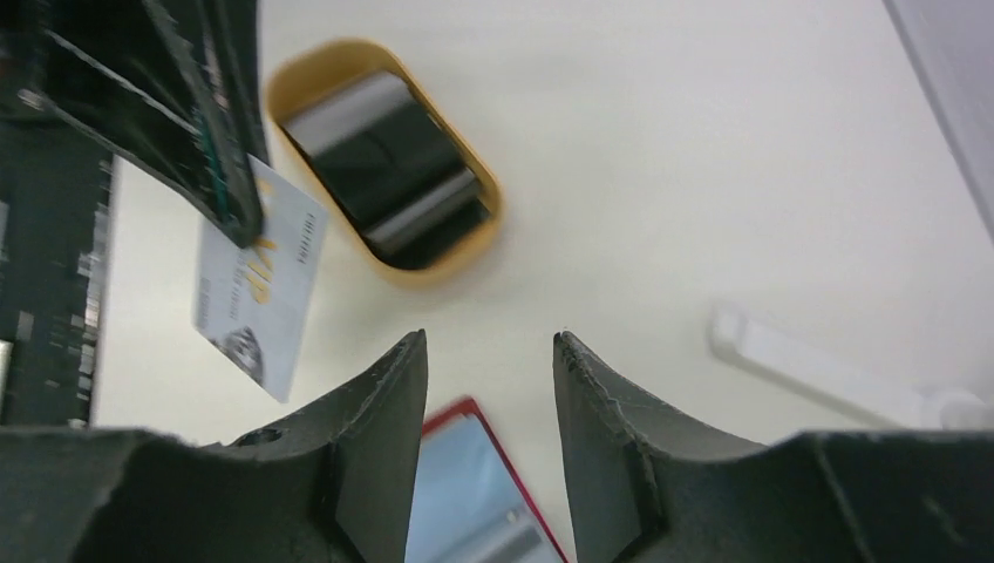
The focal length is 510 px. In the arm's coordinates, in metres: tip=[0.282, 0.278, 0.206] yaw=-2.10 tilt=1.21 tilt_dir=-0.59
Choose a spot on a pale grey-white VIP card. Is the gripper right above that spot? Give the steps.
Pale grey-white VIP card: pixel (257, 278)
Going straight down, the gripper lands at: (444, 400)
Error right in the picture ≈ -0.076 m
Error up in the picture ≈ 0.025 m
Picture right, in the arm's axes = (cos(yaw), sin(yaw)) = (cos(-2.10), sin(-2.10)) = (-0.505, -0.863)
Picture up, in the arm's axes = (-sin(yaw), cos(yaw)) = (0.863, -0.505)
Move = error right · picture right + error up · picture up = -0.076 · (-0.505, -0.863) + 0.025 · (0.863, -0.505) = (0.060, 0.053) m
Target = tip + move = (0.282, 0.278) + (0.060, 0.053) = (0.342, 0.331) m
Length of the move = √(0.060² + 0.053²) = 0.080 m
Lined up (within 0.02 m)? 0.080 ≥ 0.02, so no
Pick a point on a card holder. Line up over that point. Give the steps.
Card holder: pixel (395, 170)
Going straight down, the gripper lands at: (444, 400)
Error right in the picture ≈ -0.040 m
Error up in the picture ≈ 0.147 m
Picture right, in the arm's axes = (cos(yaw), sin(yaw)) = (cos(-2.10), sin(-2.10)) = (-0.505, -0.863)
Picture up, in the arm's axes = (-sin(yaw), cos(yaw)) = (0.863, -0.505)
Move = error right · picture right + error up · picture up = -0.040 · (-0.505, -0.863) + 0.147 · (0.863, -0.505) = (0.147, -0.040) m
Target = tip + move = (0.282, 0.278) + (0.147, -0.040) = (0.429, 0.238) m
Length of the move = √(0.147² + (-0.040)²) = 0.152 m
Lined up before moving (within 0.02 m)? 0.152 ≥ 0.02, so no
